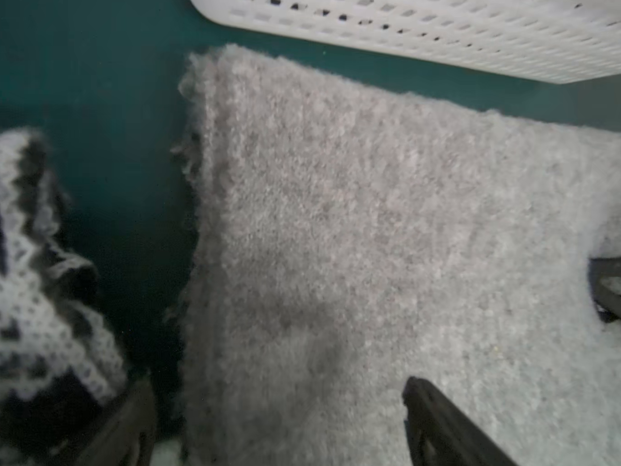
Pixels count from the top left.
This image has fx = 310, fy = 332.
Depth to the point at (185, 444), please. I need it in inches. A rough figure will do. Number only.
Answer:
4
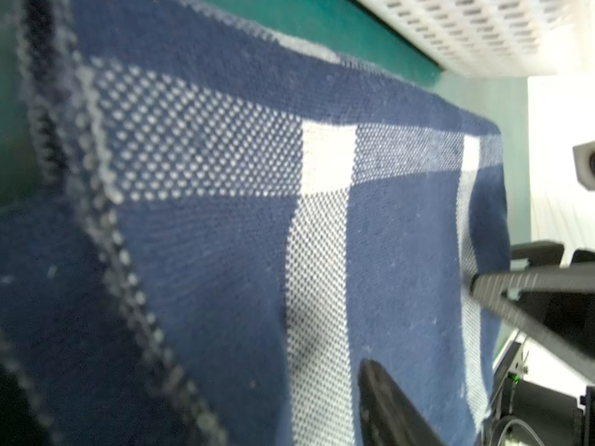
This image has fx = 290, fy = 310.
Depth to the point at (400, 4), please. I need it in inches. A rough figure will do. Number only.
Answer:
5
